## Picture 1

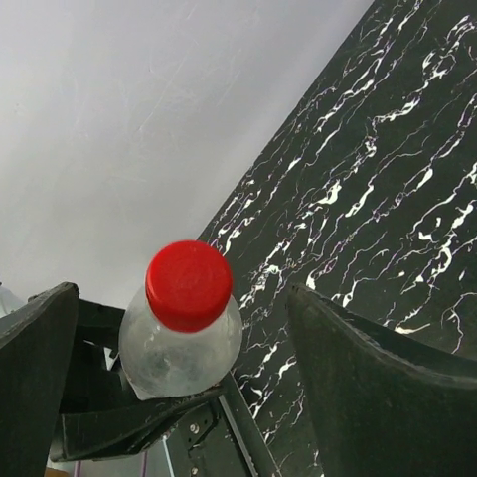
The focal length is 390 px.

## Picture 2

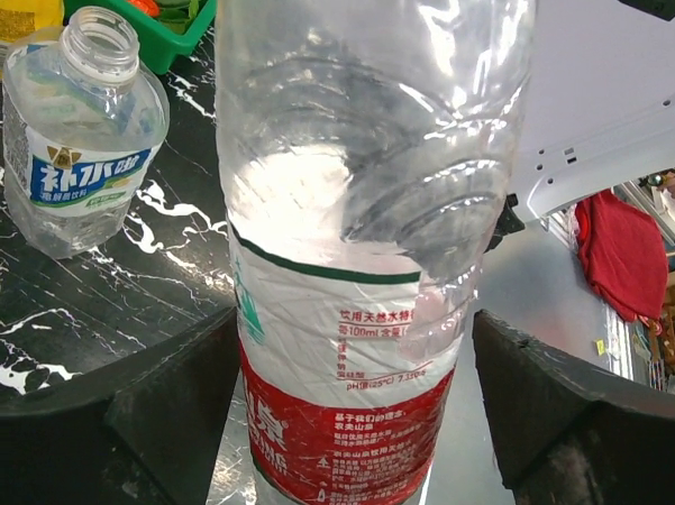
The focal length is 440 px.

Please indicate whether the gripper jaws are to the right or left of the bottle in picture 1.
Right.
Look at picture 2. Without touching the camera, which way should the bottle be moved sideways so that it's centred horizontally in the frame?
Right.
